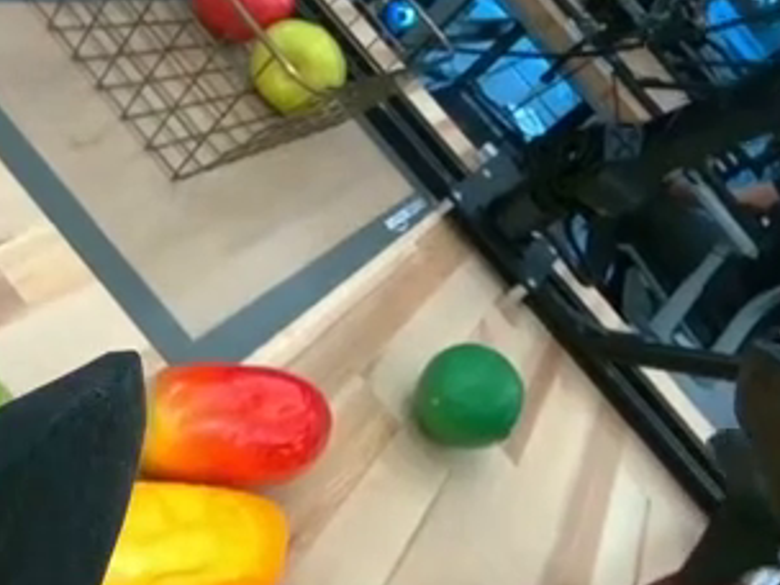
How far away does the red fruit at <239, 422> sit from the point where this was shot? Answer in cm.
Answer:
Roughly 36.7 centimetres.
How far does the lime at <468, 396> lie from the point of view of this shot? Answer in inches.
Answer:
It's roughly 21.0 inches from the lens.
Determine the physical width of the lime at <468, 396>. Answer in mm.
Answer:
Close to 72 millimetres.
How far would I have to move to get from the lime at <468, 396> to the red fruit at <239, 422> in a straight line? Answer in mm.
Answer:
Somewhere around 207 millimetres.
